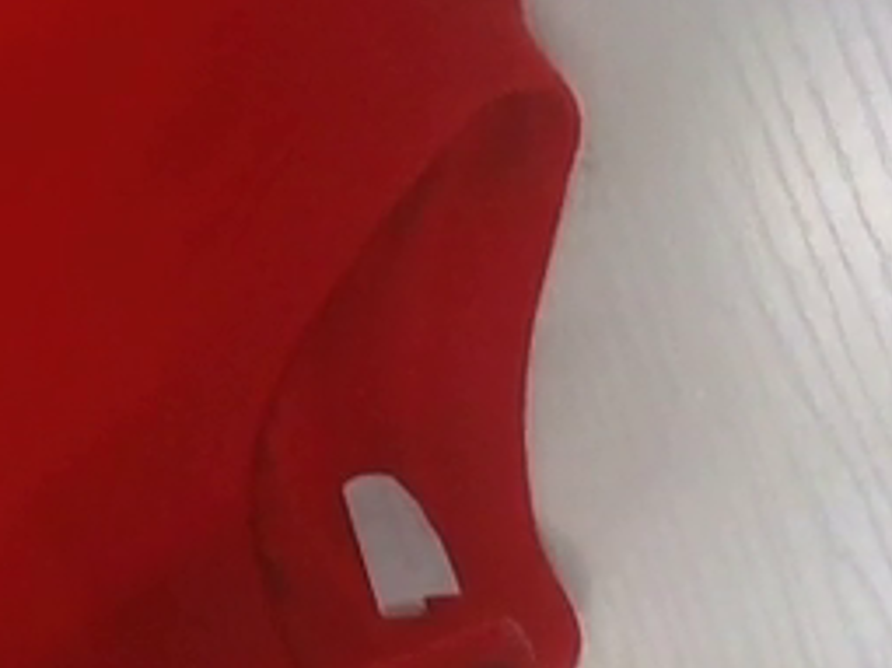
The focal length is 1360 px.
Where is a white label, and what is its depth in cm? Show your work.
Position in the image: (397, 540)
Endpoints: (377, 473), (423, 609)
Span in the image = √((423 − 377)² + (609 − 473)²) = 144 px
Physical span ≈ 3.0 cm
Depth = focal length × physical span ÷ span in the image = 1360 × 3.0 ÷ 144 = 28.3 cm
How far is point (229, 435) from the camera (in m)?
0.281
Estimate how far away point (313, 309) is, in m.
0.273
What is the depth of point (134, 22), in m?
0.267
